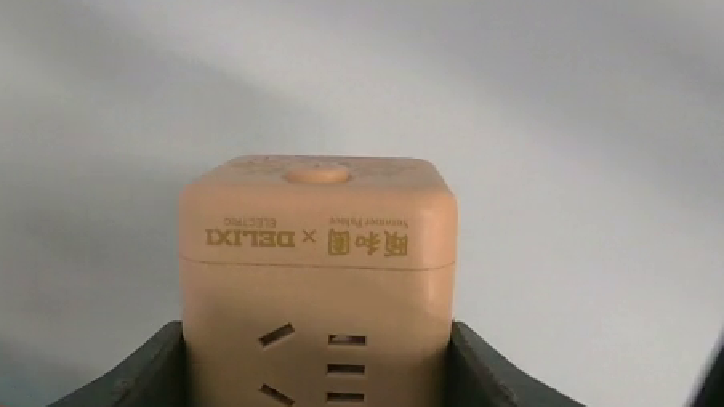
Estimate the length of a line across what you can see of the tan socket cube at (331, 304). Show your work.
Physical span ≈ 5.7 cm
Opposite edges: (183, 302), (452, 307)
Span in pixels = √((452 − 183)² + (307 − 302)²) = 269 px
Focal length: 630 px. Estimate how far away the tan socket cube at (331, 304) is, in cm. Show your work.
Depth = focal length × physical span ÷ span in pixels = 630 × 5.7 ÷ 269 = 13.3 cm
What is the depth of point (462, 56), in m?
0.251
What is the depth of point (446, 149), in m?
0.258
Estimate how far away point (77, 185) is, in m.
0.236
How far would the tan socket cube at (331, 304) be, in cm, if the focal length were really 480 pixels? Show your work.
Depth = focal length × physical span ÷ span in pixels = 480 × 5.7 ÷ 269 = 10.2 cm
